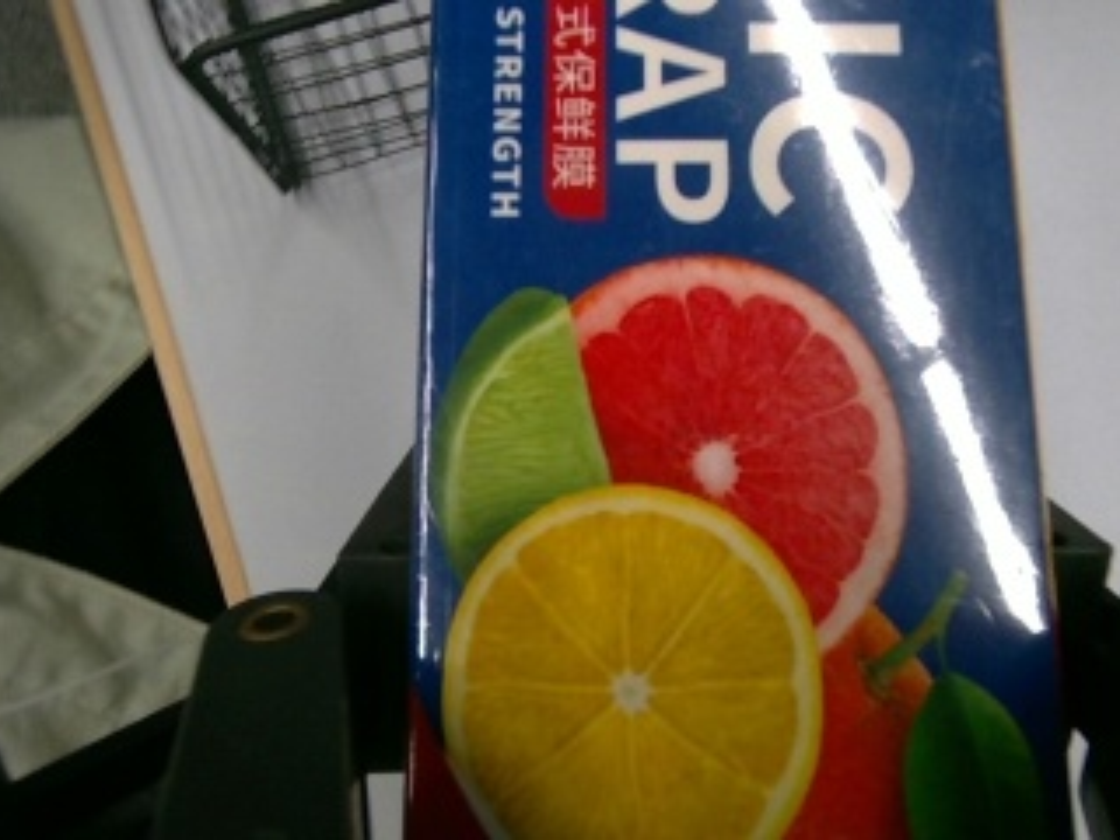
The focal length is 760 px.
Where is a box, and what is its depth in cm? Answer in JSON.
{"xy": [736, 645], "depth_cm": 5.9}
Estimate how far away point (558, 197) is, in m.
0.065
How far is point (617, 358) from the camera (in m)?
0.063
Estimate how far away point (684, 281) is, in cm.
6.3
